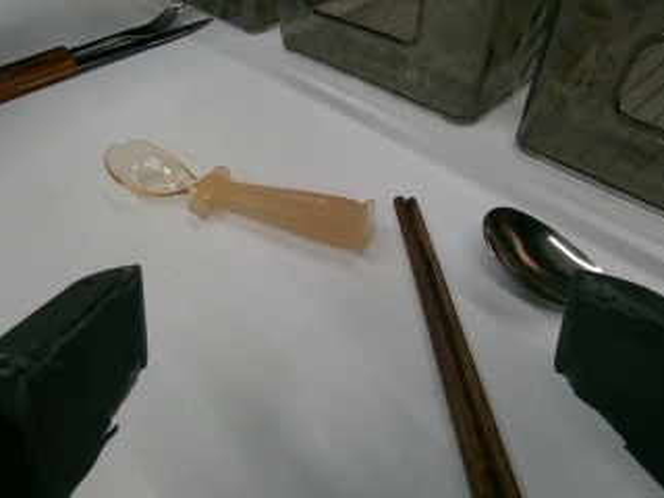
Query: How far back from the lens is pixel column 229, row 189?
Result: roughly 19.5 cm
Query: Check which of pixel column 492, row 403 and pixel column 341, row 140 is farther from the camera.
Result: pixel column 341, row 140
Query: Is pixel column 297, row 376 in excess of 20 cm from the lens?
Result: no
